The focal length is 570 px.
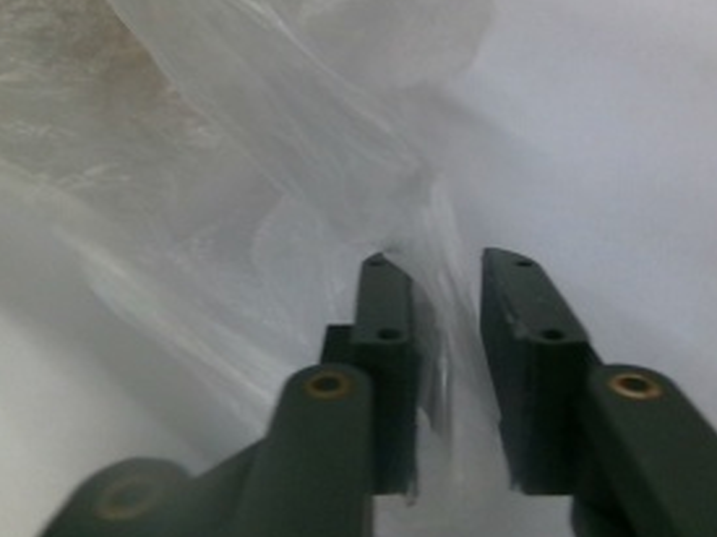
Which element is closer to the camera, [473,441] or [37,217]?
[473,441]

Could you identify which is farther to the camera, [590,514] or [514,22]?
[514,22]

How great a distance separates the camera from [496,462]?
0.102 meters

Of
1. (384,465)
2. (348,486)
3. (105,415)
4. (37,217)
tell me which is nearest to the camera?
(348,486)

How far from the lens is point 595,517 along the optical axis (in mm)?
70

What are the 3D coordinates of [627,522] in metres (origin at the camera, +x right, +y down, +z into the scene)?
(0.031, 0.029, 0.063)

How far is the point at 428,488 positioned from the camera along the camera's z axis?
0.103 m

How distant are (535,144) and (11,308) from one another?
161 mm

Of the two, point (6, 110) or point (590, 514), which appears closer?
point (590, 514)

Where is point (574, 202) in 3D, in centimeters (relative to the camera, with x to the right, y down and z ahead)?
(6.3, -1.9, 16.0)

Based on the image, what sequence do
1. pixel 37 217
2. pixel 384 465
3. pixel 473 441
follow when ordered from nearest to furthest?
pixel 384 465 → pixel 473 441 → pixel 37 217

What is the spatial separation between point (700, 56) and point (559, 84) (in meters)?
0.051

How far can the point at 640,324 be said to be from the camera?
0.137 meters

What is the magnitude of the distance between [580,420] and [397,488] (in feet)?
0.091

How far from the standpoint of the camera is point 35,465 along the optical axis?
135 millimetres

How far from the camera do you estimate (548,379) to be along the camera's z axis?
2.95 inches

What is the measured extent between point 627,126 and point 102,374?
169 millimetres

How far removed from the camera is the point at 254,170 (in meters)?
0.178

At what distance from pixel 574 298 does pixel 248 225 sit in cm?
9.6

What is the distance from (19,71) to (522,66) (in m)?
0.172

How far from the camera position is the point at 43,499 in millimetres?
130

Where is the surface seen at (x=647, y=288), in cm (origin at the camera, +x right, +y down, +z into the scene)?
(7.5, 0.5, 14.2)

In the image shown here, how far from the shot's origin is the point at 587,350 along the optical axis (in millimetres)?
74
